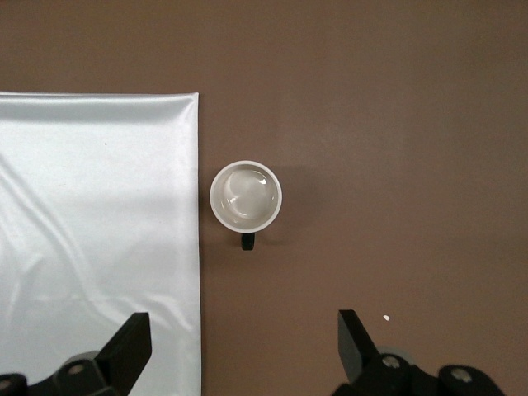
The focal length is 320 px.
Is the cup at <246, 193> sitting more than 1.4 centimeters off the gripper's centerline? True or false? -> True.
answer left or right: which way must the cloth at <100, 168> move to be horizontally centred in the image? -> Right.
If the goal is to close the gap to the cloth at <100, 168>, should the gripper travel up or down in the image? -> Up.
